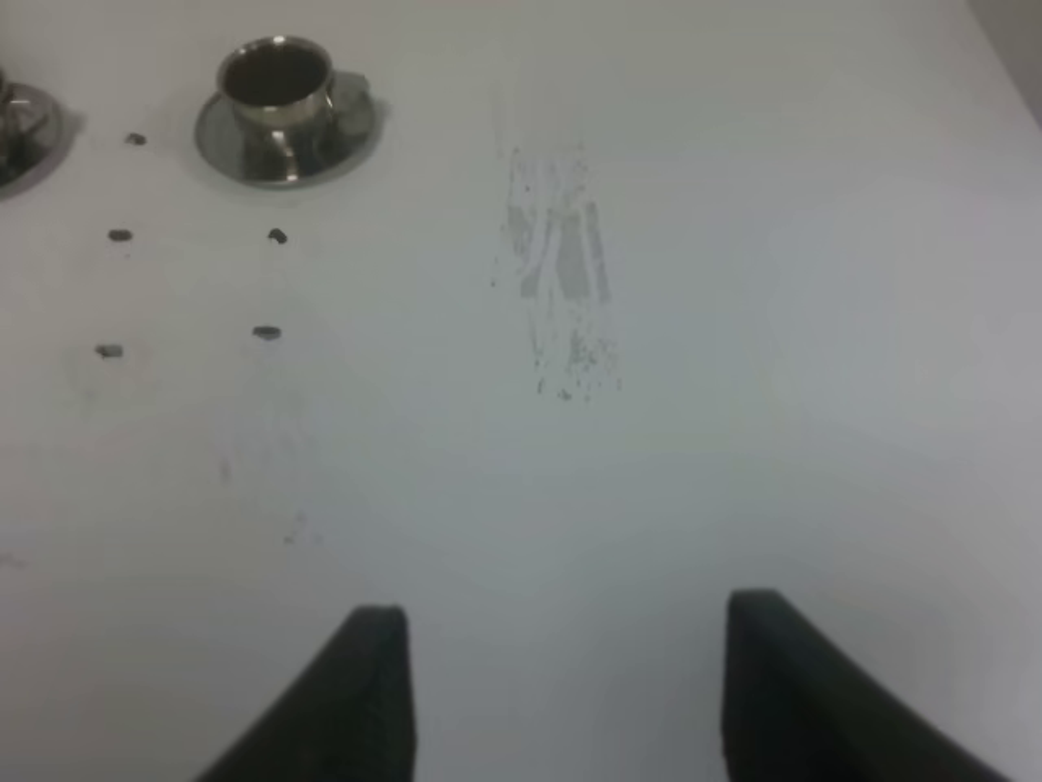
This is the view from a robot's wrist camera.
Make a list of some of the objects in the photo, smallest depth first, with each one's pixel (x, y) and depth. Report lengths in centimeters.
metal cup: [277, 88]; 51.2 cm
metal saucer: [220, 142]; 51.5 cm
metal saucer: [38, 150]; 51.9 cm

